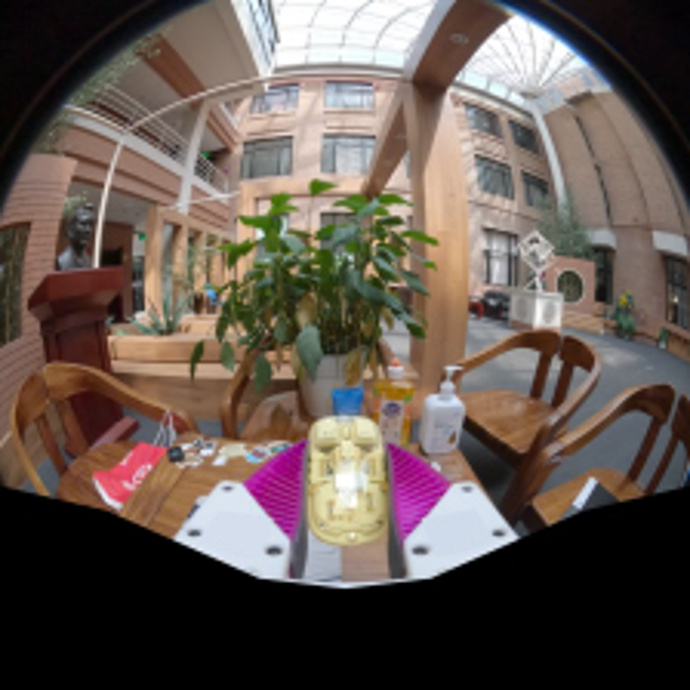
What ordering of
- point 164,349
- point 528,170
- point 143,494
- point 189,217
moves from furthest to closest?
point 528,170, point 189,217, point 164,349, point 143,494

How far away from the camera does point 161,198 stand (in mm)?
4038

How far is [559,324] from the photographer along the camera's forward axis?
14.899ft

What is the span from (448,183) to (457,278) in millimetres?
624

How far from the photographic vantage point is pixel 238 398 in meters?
0.939

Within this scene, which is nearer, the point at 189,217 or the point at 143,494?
the point at 143,494

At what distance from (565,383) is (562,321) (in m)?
6.027

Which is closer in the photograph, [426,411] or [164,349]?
[426,411]

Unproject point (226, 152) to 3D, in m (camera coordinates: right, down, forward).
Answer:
(-3.337, -5.378, 5.524)

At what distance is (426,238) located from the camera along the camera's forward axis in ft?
3.015

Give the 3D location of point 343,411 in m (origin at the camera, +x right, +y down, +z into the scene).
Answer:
(-0.004, 0.131, 0.517)

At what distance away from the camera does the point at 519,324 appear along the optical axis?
5029 mm

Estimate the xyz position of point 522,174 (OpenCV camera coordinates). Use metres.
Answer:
(5.825, -5.607, 5.966)

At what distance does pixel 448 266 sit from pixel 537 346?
2.334 feet

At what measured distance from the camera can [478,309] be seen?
21.809ft

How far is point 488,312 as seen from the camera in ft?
21.246

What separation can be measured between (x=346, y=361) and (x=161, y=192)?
594.4cm

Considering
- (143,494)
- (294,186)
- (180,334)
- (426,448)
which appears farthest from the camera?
(294,186)

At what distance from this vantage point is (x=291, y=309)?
914 millimetres

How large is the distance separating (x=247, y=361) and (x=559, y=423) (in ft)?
3.940

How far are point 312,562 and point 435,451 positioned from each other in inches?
14.23

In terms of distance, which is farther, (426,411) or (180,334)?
(180,334)

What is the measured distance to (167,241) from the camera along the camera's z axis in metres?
4.807
